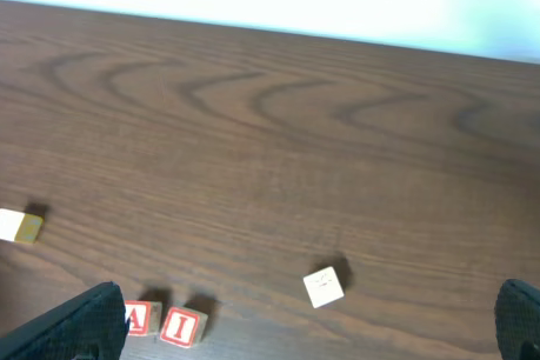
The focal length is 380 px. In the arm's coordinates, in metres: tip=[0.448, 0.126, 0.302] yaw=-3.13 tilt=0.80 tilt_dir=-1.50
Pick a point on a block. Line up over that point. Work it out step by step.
Block: at (322, 282)
Going straight down, the gripper lands at: (325, 317)
Gap right in the picture ≈ -0.002 m
Gap up in the picture ≈ 0.031 m
Picture right, in the arm's axes = (cos(yaw), sin(yaw)) = (cos(-3.13), sin(-3.13)) = (-1.000, -0.012)
Picture up, in the arm's axes = (-sin(yaw), cos(yaw)) = (0.012, -1.000)
Move = gap right × picture right + gap up × picture up = -0.002 × (-1.000, -0.012) + 0.031 × (0.012, -1.000) = (0.002, -0.031) m
New position = tip + move = (0.448, 0.126) + (0.002, -0.031) = (0.450, 0.095) m
Distance to move = √(0.002² + (-0.031)²) = 0.031 m
Lined up already (within 0.02 m)? 0.031 ≥ 0.02, so no
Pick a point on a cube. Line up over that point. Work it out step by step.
Cube: at (141, 310)
Going straight down, the gripper lands at: (325, 317)
Gap right in the picture ≈ -0.177 m
Gap up in the picture ≈ 0.005 m
Picture right, in the arm's axes = (cos(yaw), sin(yaw)) = (cos(-3.13), sin(-3.13)) = (-1.000, -0.012)
Picture up, in the arm's axes = (-sin(yaw), cos(yaw)) = (0.012, -1.000)
Move = gap right × picture right + gap up × picture up = -0.177 × (-1.000, -0.012) + 0.005 × (0.012, -1.000) = (0.177, -0.003) m
New position = tip + move = (0.448, 0.126) + (0.177, -0.003) = (0.625, 0.123) m
Distance to move = √(0.177² + (-0.003)²) = 0.177 m
Lined up already (within 0.02 m)? 0.177 ≥ 0.02, so no
